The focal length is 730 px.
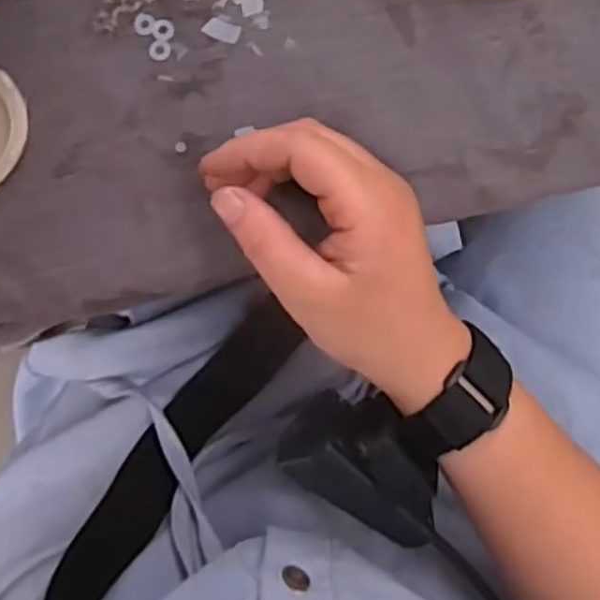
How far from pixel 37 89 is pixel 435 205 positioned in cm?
18.1

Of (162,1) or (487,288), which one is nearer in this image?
(162,1)

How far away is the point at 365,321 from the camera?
10.83 inches

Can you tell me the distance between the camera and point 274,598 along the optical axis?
28.9 centimetres

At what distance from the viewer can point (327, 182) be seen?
0.852ft

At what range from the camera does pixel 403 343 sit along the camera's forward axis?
0.920 ft

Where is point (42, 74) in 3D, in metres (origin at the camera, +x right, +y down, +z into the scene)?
(-0.111, -0.100, 0.320)

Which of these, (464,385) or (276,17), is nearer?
(464,385)

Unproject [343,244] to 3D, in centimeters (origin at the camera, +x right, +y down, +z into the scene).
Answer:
(1.6, -2.1, 26.6)

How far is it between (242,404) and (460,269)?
17.9 cm

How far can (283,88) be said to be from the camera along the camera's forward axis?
0.320 metres

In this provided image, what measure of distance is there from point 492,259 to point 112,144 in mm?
266

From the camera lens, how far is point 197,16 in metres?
0.320

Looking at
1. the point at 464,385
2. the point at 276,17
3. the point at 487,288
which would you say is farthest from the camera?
the point at 487,288

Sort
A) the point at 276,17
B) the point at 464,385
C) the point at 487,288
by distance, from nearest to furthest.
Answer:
the point at 464,385 < the point at 276,17 < the point at 487,288

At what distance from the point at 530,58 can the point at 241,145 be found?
0.146 m

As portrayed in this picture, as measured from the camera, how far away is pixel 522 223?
0.473 metres

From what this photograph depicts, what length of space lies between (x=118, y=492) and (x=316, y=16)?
25.0 cm

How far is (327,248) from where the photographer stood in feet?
0.898

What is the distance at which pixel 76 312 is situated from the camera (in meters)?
0.327

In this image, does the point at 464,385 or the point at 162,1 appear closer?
the point at 464,385

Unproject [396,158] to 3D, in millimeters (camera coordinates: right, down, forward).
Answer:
(44, -64, 319)

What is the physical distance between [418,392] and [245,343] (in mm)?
142
